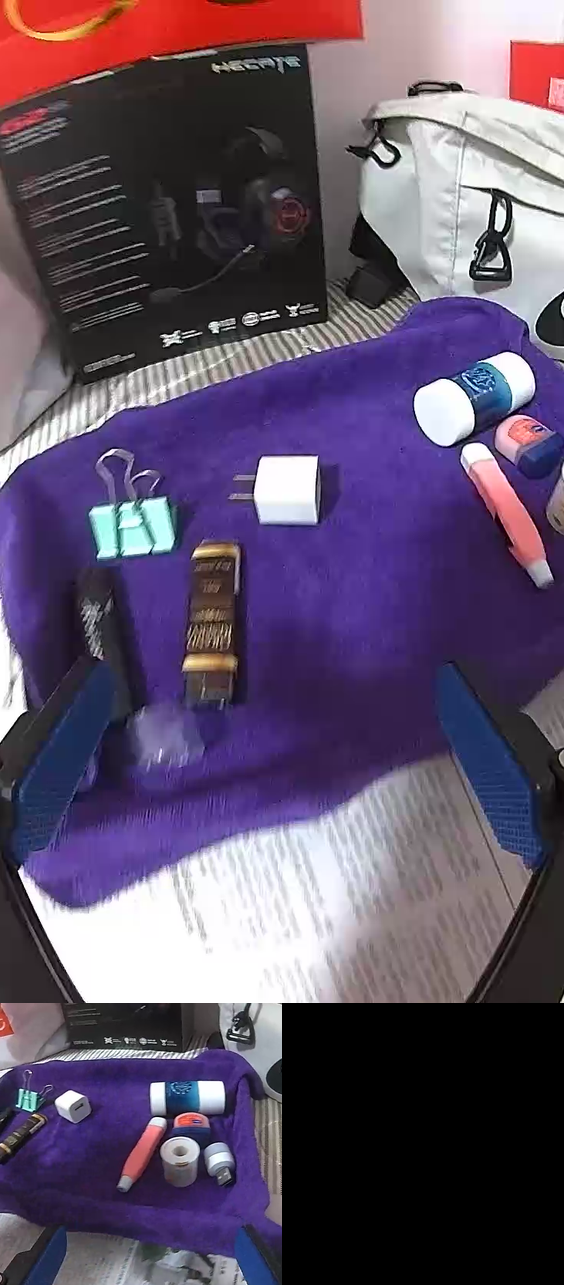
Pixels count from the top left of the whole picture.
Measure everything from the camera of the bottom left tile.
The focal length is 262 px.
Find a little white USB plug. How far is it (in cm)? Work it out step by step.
Pixel: (218, 1159)
Opposite edges: (214, 1143), (226, 1183)
Apparent span = √((226 - 214)² + (1183 - 1143)²) = 42 px
Real span ≈ 3.5 cm
Depth = focal length · real span / apparent span = 262 · 3.5 / 42 = 21.8 cm
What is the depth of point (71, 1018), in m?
0.392
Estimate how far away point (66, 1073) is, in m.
0.333
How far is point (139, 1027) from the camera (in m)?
0.377
